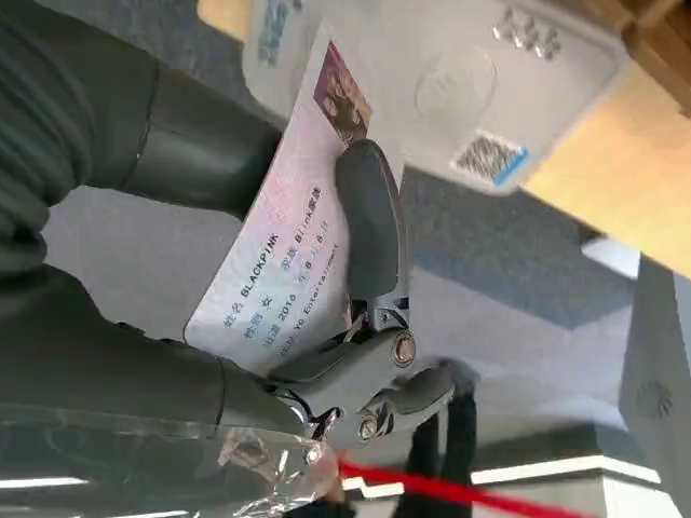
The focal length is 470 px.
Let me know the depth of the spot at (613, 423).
112.6 in
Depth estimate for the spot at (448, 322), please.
78.4 in
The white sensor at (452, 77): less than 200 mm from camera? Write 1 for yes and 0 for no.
1
